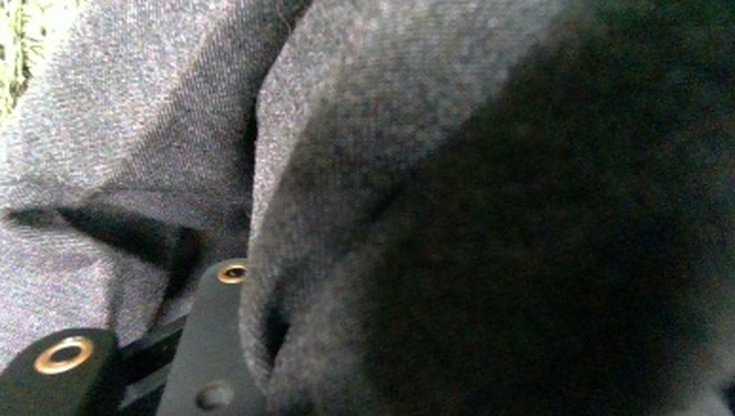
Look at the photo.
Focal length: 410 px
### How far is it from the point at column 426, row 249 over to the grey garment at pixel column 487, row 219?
9 millimeters.

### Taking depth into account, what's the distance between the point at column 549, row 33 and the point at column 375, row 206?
31 millimeters.

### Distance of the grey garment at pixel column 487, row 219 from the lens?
54 millimeters.

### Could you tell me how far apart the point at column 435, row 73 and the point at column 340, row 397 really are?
47 millimeters.

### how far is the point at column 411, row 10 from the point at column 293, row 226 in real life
35 millimeters.

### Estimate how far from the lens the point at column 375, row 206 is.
60 millimeters.

